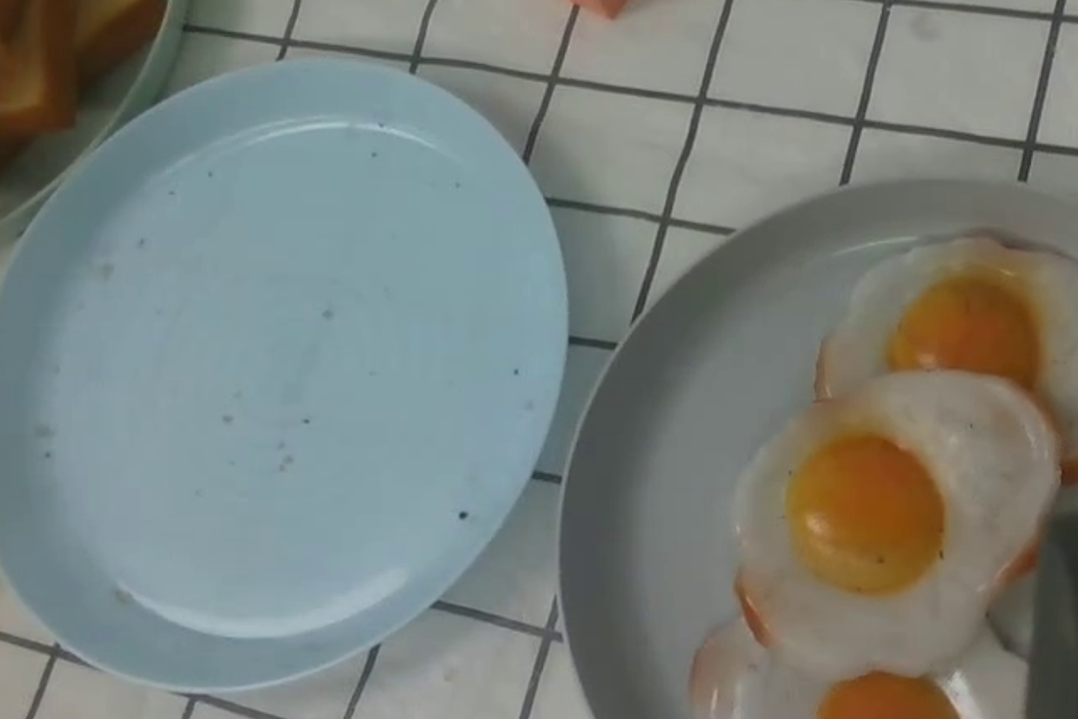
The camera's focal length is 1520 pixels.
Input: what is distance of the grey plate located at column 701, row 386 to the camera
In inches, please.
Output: 16.4 inches
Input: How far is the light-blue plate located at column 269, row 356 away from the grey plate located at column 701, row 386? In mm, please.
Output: 136 millimetres
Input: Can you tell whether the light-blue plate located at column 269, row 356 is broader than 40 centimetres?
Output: no
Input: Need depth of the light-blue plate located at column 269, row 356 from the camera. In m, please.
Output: 0.458 metres
